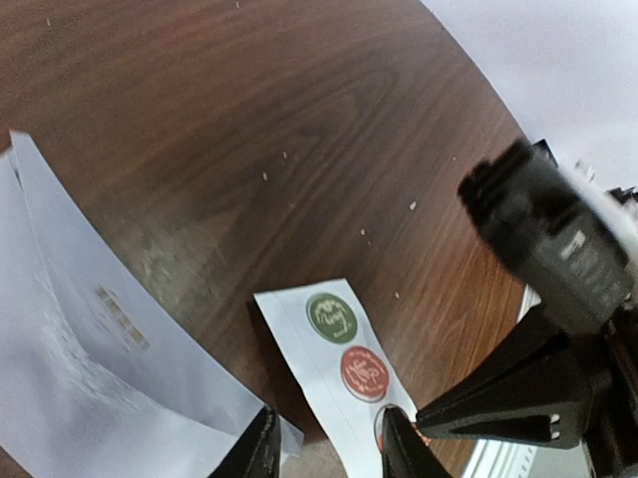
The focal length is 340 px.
Of the spot at 577,134 and the spot at 371,124, the more remote from the camera is the spot at 577,134.
Of the spot at 311,60 and the spot at 136,309, the more remote from the camera is the spot at 311,60.
Of the spot at 314,30 and the spot at 475,237, the more remote from the camera is the spot at 475,237.
From the viewpoint of this photo, the spot at 470,430 is 5 in away.
Measured point to point, the spot at 470,430 and the spot at 314,30 are 12 in apart.
